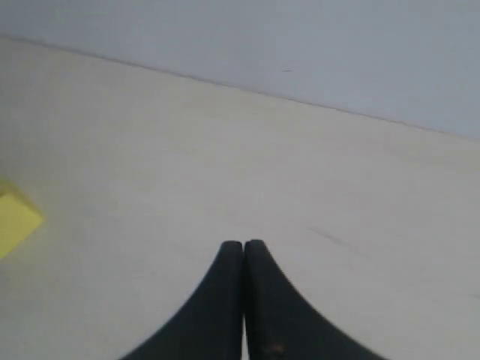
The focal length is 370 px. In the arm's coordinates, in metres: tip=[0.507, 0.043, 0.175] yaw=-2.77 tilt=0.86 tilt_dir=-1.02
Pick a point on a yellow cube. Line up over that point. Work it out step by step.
Yellow cube: at (20, 217)
Going straight down, the gripper lands at: (285, 325)
Gap right in the picture: about -0.253 m
Gap up in the picture: about 0.097 m
Picture right, in the arm's axes = (cos(yaw), sin(yaw)) = (cos(-2.77), sin(-2.77)) = (-0.932, -0.363)
Picture up, in the arm's axes = (-sin(yaw), cos(yaw)) = (0.363, -0.932)
Move = gap right * picture right + gap up * picture up = -0.253 * (-0.932, -0.363) + 0.097 * (0.363, -0.932) = (0.271, 0.001) m
Goal = tip + move = (0.507, 0.043) + (0.271, 0.001) = (0.778, 0.044) m
Distance to move = sqrt(0.271^2 + 0.001^2) = 0.271 m
Lined up already (within 0.02 m)? 0.271 >= 0.02, so no
